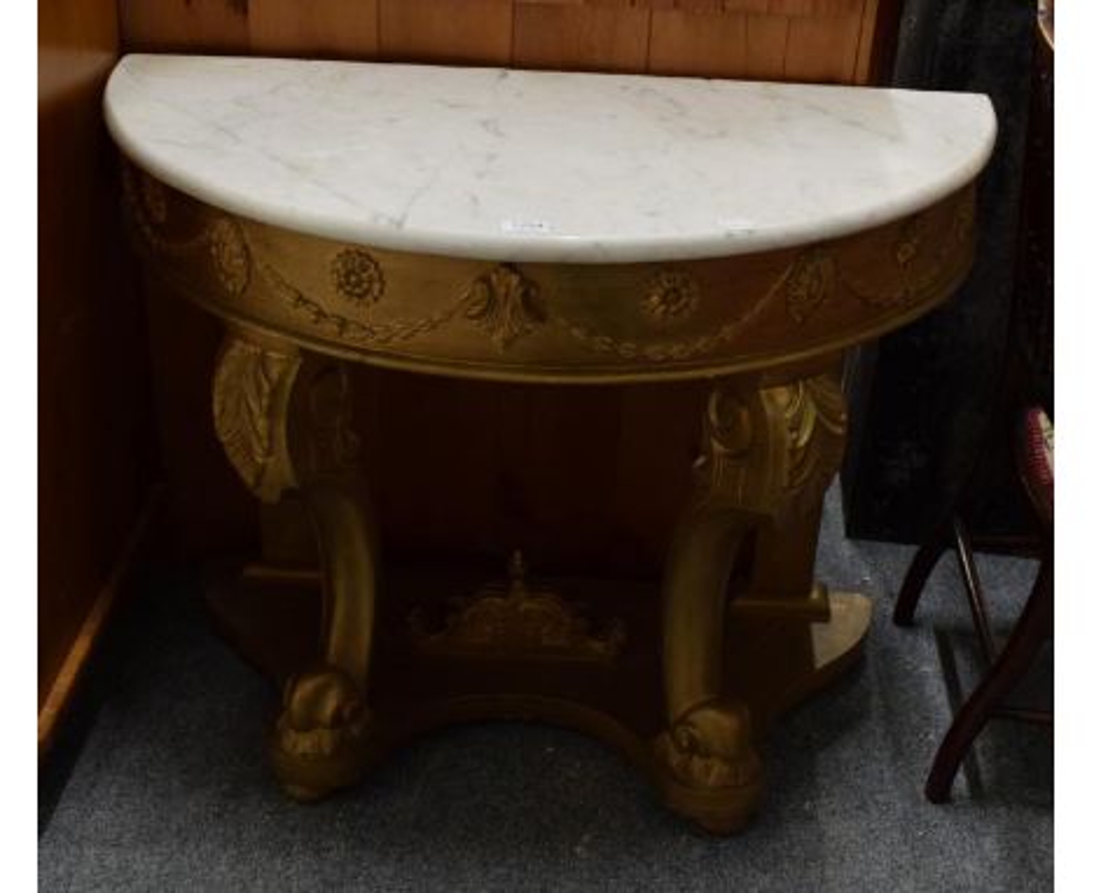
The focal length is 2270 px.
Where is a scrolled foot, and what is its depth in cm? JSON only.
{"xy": [319, 735], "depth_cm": 276.0}
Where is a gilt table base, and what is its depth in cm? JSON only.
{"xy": [545, 683], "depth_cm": 293.4}
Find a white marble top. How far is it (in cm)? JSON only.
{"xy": [541, 155], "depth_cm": 249.3}
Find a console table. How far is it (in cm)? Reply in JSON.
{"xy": [548, 302], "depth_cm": 235.0}
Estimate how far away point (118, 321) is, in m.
2.942
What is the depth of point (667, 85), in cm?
274.1
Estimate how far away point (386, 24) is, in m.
2.780
